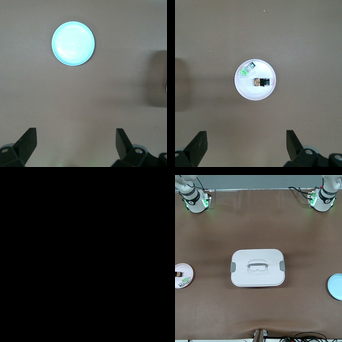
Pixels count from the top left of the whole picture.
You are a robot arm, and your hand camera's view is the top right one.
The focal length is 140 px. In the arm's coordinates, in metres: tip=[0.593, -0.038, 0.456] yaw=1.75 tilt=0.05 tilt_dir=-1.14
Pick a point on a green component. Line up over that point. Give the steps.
Green component: pixel (244, 72)
Going straight down, the gripper lands at: (257, 84)
Error right in the image ≈ -0.054 m
Error up in the image ≈ 0.052 m
Image right, in the arm's axes = (cos(yaw), sin(yaw)) = (cos(1.75), sin(1.75)) = (-0.178, 0.984)
Image up, in the arm's axes = (-sin(yaw), cos(yaw)) = (-0.984, -0.178)
Move = error right × image right + error up × image up = -0.054 × (-0.178, 0.984) + 0.052 × (-0.984, -0.178) = (-0.042, -0.062) m
Goal = tip + move = (0.593, -0.038) + (-0.042, -0.062) = (0.551, -0.100) m
Length of the move = √((-0.042)² + (-0.062)²) = 0.075 m
Lined up to begin with (within 0.02 m)? 0.075 ≥ 0.02, so no
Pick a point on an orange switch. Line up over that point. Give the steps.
Orange switch: pixel (261, 82)
Going straight down, the gripper lands at: (257, 84)
Error right in the image ≈ 0.020 m
Error up in the image ≈ 0.010 m
Image right, in the arm's axes = (cos(yaw), sin(yaw)) = (cos(1.75), sin(1.75)) = (-0.178, 0.984)
Image up, in the arm's axes = (-sin(yaw), cos(yaw)) = (-0.984, -0.178)
Move = error right × image right + error up × image up = 0.020 × (-0.178, 0.984) + 0.010 × (-0.984, -0.178) = (-0.013, 0.018) m
Goal = tip + move = (0.593, -0.038) + (-0.013, 0.018) = (0.580, -0.020) m
Length of the move = √((-0.013)² + 0.018²) = 0.022 m
Lined up to begin with (within 0.02 m)? 0.022 ≥ 0.02, so no
